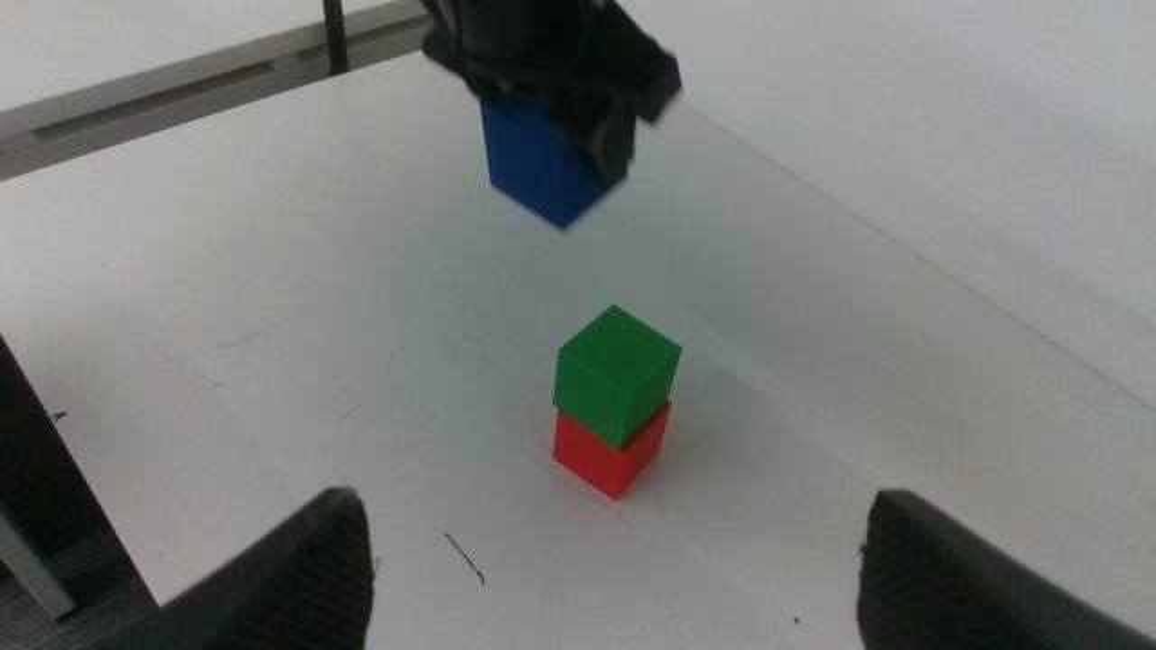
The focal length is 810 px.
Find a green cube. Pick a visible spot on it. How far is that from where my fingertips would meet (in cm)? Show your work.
Where the fingertips would meet: at (616, 549), depth ≈ 11.9 cm
Green cube: at (620, 358), depth ≈ 44.6 cm
Forward = object depth - fingertip depth = 44.6 - 11.9 = 32.7 cm
Right of the fingertips ≈ 2.3 cm
Down from the fingertips ≈ -1.6 cm
Total distance = √(forward² + right² + down²) = √(32.7² + 2.3² + (-1.6)²) = 32.8 cm
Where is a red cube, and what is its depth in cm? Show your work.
Pixel: (607, 466)
Opposite edges: (555, 457), (658, 450)
Span in pixels = √((658 - 555)² + (457 - 450)²) = 103 px
Actual span ≈ 6.4 cm
Depth = focal length · actual span / span in pixels = 810 · 6.4 / 103 = 50.3 cm
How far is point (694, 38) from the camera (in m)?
0.79
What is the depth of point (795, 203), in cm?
73.3
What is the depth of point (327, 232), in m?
0.63
